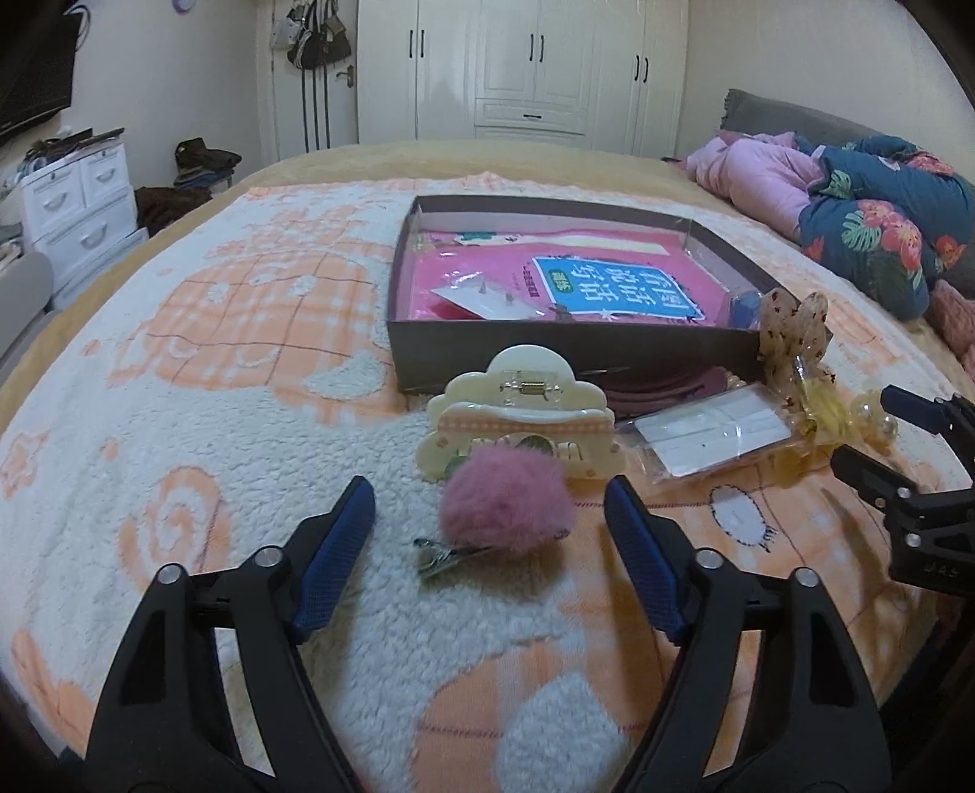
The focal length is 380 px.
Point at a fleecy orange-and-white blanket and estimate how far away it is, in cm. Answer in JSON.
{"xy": [256, 318], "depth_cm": 21.5}
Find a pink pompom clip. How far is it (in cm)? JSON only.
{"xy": [505, 512], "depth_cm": 9.4}
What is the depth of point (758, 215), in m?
0.686
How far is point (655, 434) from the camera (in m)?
0.146
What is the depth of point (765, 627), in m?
0.053
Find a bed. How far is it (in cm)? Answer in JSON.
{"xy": [182, 379], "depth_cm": 16.4}
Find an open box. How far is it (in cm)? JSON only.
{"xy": [482, 351], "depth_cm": 16.2}
